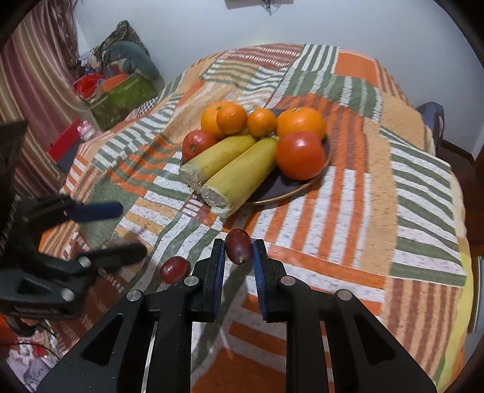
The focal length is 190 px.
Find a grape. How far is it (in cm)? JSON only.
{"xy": [238, 246], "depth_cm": 11.5}
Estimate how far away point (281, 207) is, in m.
0.174
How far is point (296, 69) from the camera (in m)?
0.340
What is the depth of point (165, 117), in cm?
38.6
